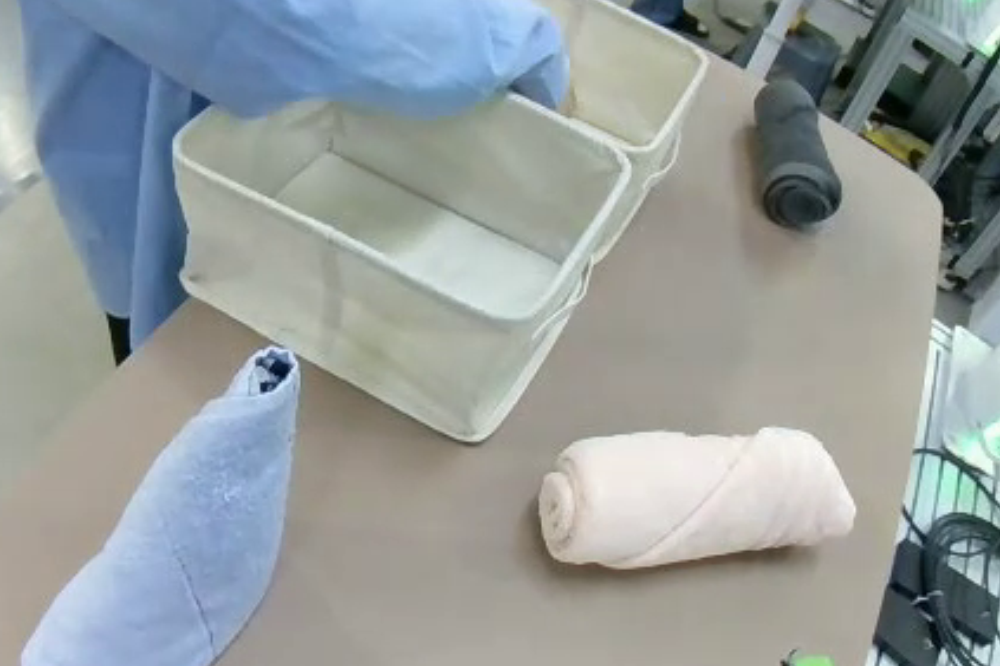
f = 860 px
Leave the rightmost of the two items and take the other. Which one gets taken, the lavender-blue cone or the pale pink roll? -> the lavender-blue cone
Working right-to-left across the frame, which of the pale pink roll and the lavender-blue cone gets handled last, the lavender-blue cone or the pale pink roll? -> the lavender-blue cone
